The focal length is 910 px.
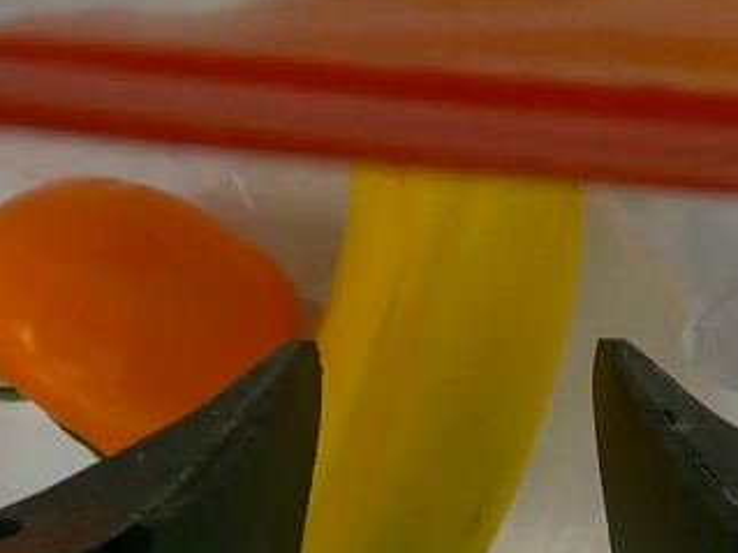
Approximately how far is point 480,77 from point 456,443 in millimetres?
95

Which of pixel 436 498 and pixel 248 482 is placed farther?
pixel 436 498

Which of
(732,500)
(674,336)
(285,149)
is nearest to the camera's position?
(732,500)

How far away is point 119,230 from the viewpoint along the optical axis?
207 mm

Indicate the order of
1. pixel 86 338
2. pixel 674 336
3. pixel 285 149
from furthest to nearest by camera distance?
1. pixel 285 149
2. pixel 674 336
3. pixel 86 338

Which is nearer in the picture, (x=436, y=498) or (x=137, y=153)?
(x=436, y=498)

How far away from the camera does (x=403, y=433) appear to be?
163mm

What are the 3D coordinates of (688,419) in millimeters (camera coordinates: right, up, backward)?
(38, -17, -104)

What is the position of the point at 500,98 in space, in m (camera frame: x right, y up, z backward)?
(0.032, 0.044, -0.219)

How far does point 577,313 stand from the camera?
227 mm

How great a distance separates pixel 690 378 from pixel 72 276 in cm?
14.4

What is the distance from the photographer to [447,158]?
216mm

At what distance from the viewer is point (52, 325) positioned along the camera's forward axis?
196 mm

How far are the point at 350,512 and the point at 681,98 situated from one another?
0.13 meters

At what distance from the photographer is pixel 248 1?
0.25m

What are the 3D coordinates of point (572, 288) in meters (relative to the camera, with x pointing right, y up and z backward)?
(0.043, -0.002, -0.186)

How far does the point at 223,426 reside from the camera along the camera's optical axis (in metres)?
0.11

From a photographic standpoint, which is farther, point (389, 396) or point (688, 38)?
point (688, 38)

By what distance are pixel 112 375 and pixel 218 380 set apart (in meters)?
0.02

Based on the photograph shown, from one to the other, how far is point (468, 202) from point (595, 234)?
0.198ft

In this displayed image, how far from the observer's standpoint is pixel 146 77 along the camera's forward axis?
0.25 m

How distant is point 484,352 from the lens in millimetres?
171

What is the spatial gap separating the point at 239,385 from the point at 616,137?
12.9 cm
